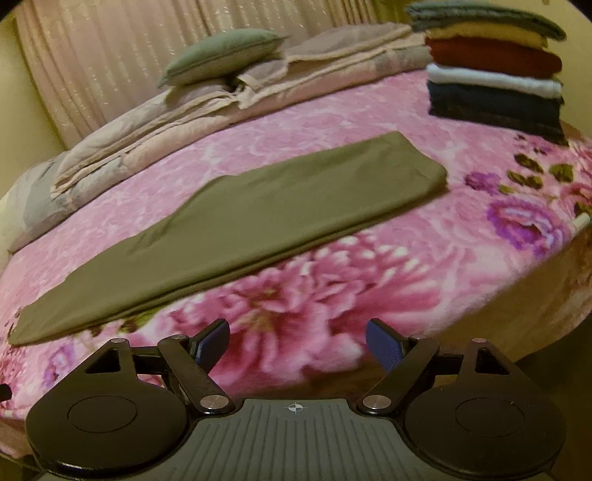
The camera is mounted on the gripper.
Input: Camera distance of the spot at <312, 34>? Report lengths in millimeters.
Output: 1496
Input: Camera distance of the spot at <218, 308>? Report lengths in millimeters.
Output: 271
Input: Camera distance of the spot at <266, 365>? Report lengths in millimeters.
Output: 214
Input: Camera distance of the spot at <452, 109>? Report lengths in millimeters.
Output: 431
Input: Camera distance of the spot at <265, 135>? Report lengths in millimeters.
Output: 607
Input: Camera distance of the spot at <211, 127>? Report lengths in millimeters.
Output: 717
